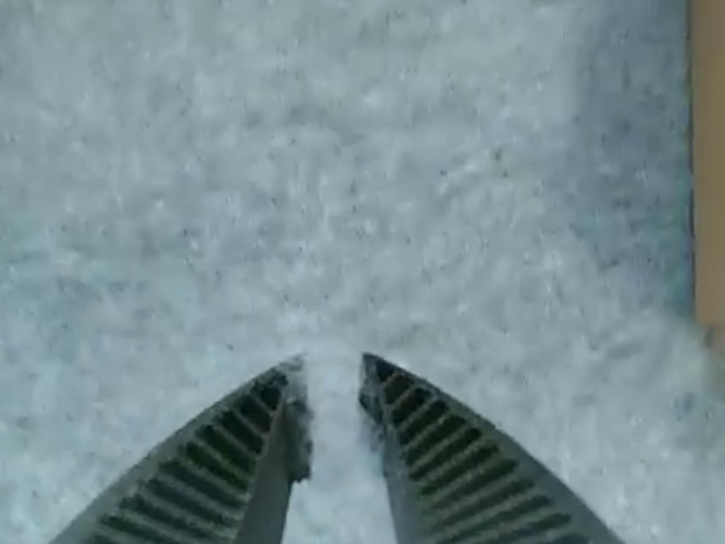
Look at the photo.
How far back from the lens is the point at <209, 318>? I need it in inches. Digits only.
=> 8.4
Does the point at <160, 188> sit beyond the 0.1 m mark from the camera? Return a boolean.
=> true
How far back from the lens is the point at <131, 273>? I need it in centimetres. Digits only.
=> 21.7
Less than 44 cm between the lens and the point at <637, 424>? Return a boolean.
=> true
